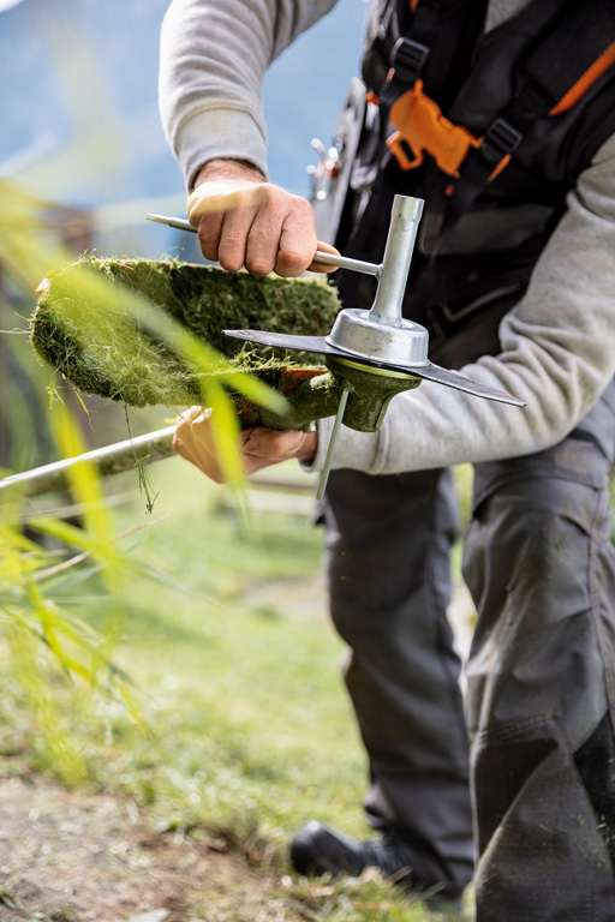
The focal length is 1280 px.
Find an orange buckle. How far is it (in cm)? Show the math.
Pixel: (428, 133)
Endpoints: (392, 106), (499, 171)
Apparent size = √((499 - 392)² + (171 - 106)²) = 125 px
True size ≈ 12.2 cm
Distance = focal length · true size / apparent size = 1280 · 12.2 / 125 = 124.9 cm
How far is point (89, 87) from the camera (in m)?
0.677
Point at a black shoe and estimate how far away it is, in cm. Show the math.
Pixel: (362, 856)
Endpoints: (293, 839), (460, 893)
Apparent size = √((460 - 293)² + (893 - 839)²) = 176 px
True size ≈ 21.3 cm
Distance = focal length · true size / apparent size = 1280 · 21.3 / 176 = 154.9 cm
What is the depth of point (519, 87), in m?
1.192
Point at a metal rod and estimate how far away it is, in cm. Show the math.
Pixel: (318, 253)
Endpoints: (145, 215), (381, 270)
Apparent size = √((381 - 145)² + (270 - 215)²) = 242 px
True size ≈ 18.9 cm
Distance = focal length · true size / apparent size = 1280 · 18.9 / 242 = 100.0 cm
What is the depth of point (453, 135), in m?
1.230
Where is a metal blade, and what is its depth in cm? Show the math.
Pixel: (374, 364)
Endpoints: (222, 330), (523, 402)
Apparent size = √((523 - 222)² + (402 - 330)²) = 309 px
True size ≈ 21.9 cm
Distance = focal length · true size / apparent size = 1280 · 21.9 / 309 = 90.7 cm
